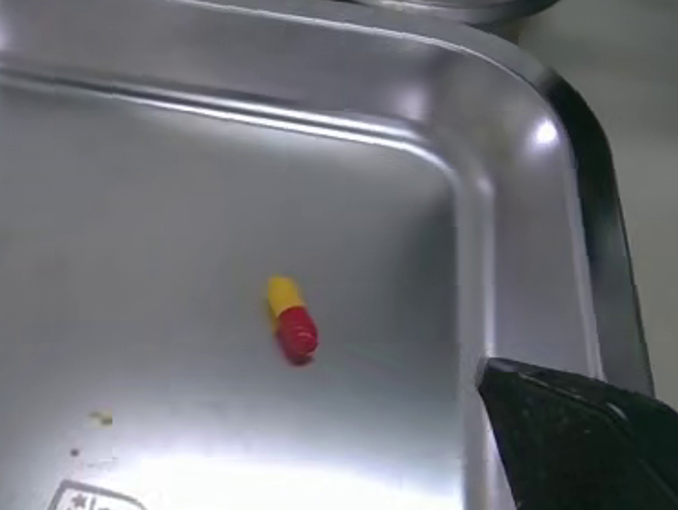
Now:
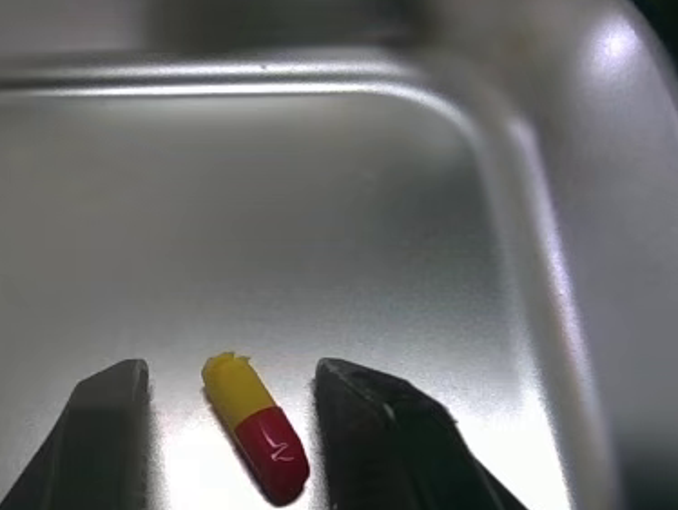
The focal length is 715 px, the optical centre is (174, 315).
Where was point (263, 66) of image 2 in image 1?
[327, 117]
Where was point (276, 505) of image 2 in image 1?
[290, 368]
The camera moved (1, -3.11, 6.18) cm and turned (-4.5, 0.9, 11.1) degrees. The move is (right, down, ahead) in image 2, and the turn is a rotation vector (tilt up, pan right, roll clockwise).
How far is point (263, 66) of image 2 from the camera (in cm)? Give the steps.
Same point in image 1: (327, 117)
Lens distortion: small
Corrected for the turn = (327, 117) rotated by (4.5, -0.9, -11.1) degrees = (272, 30)
Parallax in y = 30 - 66 = -36 px
Pixels from centre = 30 - 315 = -285 px
Depth = (focal length * move down - pixels from centre * move ahead) / parallax = (715 * (-3.11) - (-285) * 6.18) / (-36) = (-2223.65 - (-1761.3)) / (-36) = -462.35 / (-36) = 12.8 cm
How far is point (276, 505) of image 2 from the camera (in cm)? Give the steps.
Same point in image 1: (290, 368)
Lens distortion: small
Corrected for the turn = (290, 368) rotated by (4.5, -0.9, -11.1) degrees = (281, 290)
Parallax in y = 290 - 505 = -215 px
Pixels from centre = 290 - 315 = -25 px
Depth = (focal length * move down - pixels from centre * move ahead) / parallax = (715 * (-3.11) - (-25) * 6.18) / (-215) = (-2223.65 - (-154.5)) / (-215) = -2069.15 / (-215) = 9.6 cm
